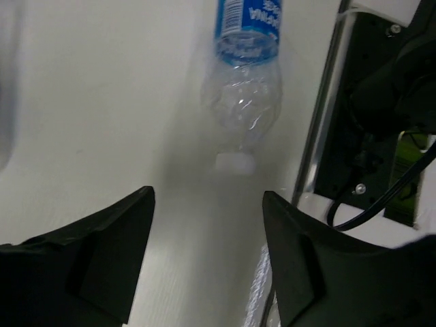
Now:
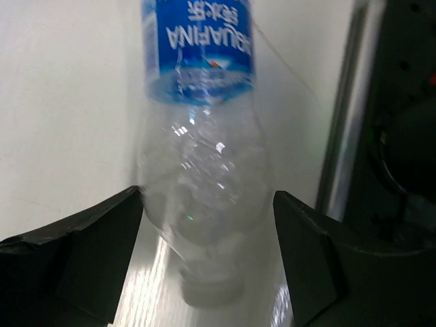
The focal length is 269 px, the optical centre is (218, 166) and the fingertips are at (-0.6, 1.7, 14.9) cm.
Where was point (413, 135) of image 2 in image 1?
[367, 90]
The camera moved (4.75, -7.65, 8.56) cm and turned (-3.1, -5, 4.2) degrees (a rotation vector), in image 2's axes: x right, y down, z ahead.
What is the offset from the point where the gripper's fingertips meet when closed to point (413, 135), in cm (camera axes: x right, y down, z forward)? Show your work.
Match in image 1: (367, 90)
Lens distortion: small
Corrected for the turn = (367, 90) rotated by (3.1, 5, -4.2) degrees = (395, 57)
Shift in y = 57 - 135 = -78 px
Pixels from centre = 57 - 166 = -109 px
Depth = (focal length × move down - pixels from centre × move ahead) / shift = (269 × (-7.65) - (-109) × 8.56) / (-78) = (-2057.85 - (-933.04)) / (-78) = -1124.81 / (-78) = 14.4 cm
Right of the camera ≈ 10.6 cm
Down from the camera ≈ -1.6 cm
From the fingertips = (right, down, depth) - fingertips = (10.6, -1.6, 14.4) - (-0.6, 1.7, 14.9) = (11.2, -3.3, -0.5) cm
Between the fingers? no
